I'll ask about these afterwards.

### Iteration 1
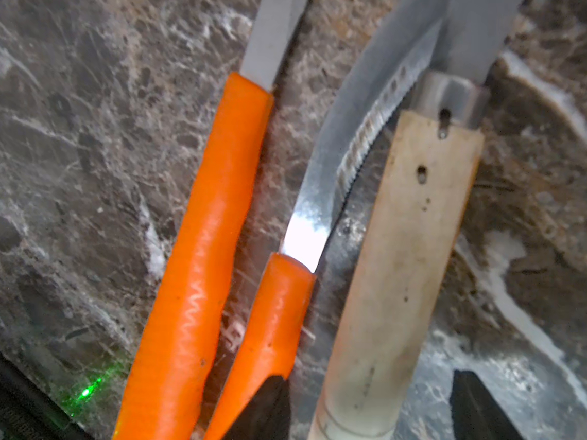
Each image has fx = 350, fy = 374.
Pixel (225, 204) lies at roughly 109mm from the camera.
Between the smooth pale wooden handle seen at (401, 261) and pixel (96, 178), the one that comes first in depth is the smooth pale wooden handle seen at (401, 261).
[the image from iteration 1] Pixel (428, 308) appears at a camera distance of 76mm.

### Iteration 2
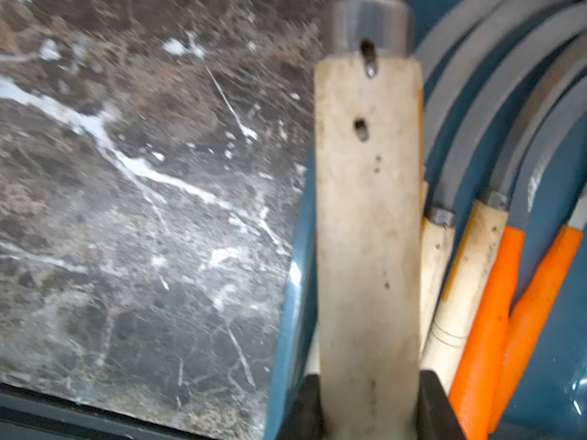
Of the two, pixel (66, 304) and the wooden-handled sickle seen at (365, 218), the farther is pixel (66, 304).
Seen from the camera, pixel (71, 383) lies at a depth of 265mm.
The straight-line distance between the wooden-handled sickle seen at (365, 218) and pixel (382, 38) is 29mm.
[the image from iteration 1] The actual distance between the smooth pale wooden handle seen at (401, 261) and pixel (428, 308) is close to 12mm.

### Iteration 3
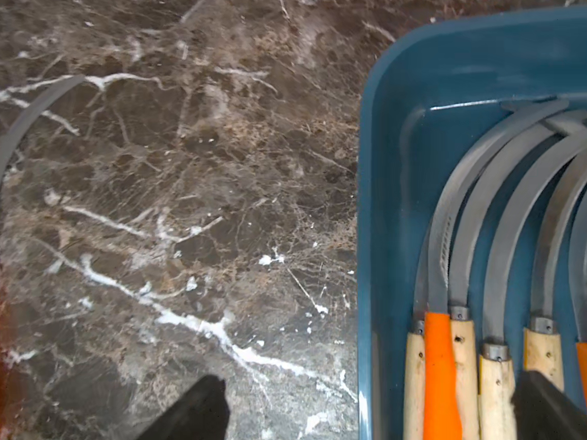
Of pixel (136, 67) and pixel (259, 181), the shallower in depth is pixel (259, 181).

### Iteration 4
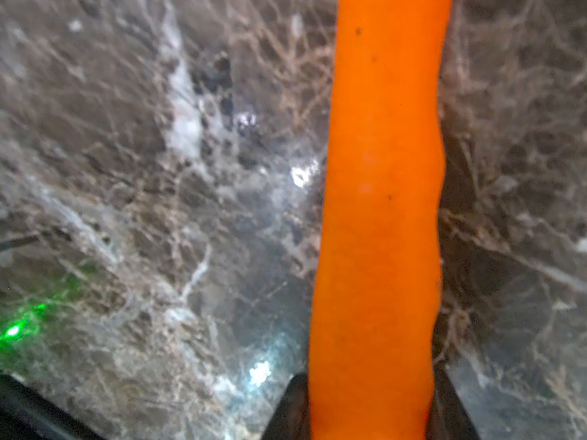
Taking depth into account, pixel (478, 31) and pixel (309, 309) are 71mm apart.
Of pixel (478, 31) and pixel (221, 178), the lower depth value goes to pixel (478, 31).
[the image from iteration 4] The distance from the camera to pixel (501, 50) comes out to 56mm.
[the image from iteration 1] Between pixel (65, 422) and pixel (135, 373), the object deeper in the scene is pixel (65, 422).
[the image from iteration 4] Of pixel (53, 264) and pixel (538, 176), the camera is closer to pixel (538, 176).
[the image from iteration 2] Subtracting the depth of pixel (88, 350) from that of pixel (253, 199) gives -35mm.
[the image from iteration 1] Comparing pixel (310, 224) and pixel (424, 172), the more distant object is pixel (310, 224).
